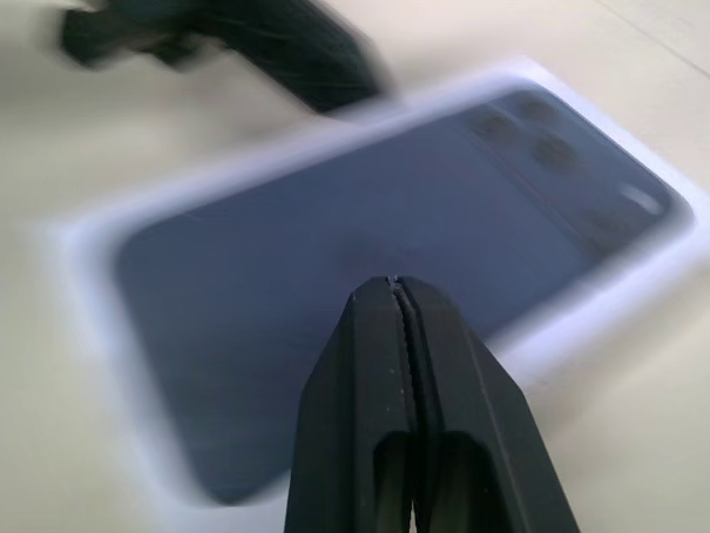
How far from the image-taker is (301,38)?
140mm

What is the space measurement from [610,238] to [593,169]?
0.029 metres

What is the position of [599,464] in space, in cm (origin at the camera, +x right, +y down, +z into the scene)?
(5.9, 4.8, 11.3)

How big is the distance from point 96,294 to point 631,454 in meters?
0.137

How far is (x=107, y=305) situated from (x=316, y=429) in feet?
0.237

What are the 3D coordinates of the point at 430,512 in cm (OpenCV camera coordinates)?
(1.0, 3.4, 6.3)

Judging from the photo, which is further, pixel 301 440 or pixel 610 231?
pixel 610 231

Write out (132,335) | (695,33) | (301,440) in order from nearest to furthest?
(301,440)
(132,335)
(695,33)

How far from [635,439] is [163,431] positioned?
0.367 feet

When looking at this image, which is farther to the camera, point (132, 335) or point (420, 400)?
point (132, 335)

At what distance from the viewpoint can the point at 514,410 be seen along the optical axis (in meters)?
0.064

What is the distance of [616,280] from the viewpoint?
136 millimetres

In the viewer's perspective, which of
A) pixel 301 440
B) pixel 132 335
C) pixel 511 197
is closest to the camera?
pixel 301 440

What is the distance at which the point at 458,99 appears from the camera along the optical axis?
0.560 feet

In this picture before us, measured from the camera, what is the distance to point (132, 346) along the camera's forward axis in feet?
0.323

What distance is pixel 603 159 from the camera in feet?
0.529

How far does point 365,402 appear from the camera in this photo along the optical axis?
0.061m

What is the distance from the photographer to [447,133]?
15.4 cm

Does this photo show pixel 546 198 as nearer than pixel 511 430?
No

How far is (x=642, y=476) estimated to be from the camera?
11.3 cm

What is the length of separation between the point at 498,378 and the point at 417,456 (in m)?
0.017

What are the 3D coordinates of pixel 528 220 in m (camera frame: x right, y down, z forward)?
(0.048, -0.013, 0.127)

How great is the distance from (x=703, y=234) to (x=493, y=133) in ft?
0.245
